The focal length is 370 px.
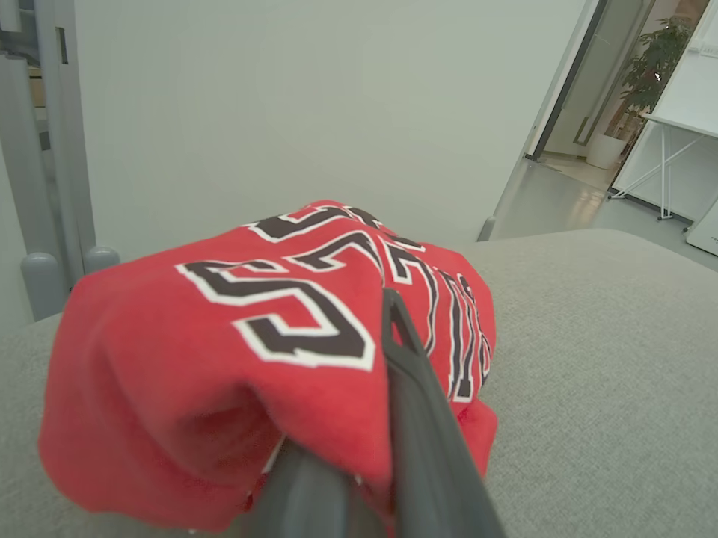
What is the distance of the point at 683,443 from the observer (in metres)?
0.222

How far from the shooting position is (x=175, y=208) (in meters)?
0.507

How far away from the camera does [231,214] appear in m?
0.560

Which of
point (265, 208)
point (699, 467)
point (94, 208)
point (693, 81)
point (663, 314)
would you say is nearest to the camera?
point (699, 467)

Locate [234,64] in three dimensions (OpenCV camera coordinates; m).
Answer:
(-0.155, -0.256, 0.453)

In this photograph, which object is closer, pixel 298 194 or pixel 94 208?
pixel 94 208

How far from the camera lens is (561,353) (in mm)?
277

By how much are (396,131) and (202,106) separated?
33.1 centimetres

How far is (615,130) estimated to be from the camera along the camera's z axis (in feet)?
11.828

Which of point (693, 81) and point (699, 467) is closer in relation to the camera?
point (699, 467)

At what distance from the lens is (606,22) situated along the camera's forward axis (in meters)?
2.982

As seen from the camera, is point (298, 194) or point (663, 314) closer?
point (663, 314)

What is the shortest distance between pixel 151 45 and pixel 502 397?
0.488 m

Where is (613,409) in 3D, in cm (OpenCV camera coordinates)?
(16.8, 9.3, 23.6)

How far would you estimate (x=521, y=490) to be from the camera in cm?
17.6

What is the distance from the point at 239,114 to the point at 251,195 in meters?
0.120

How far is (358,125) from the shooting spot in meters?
0.601

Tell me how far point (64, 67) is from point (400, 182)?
531mm

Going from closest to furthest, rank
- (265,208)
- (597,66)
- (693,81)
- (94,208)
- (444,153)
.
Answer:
(94,208)
(265,208)
(444,153)
(693,81)
(597,66)

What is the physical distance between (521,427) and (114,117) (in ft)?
1.647

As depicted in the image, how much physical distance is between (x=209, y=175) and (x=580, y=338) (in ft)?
1.587

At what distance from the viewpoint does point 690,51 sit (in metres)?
2.284

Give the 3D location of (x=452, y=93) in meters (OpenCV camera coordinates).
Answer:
(0.176, -0.328, 0.678)
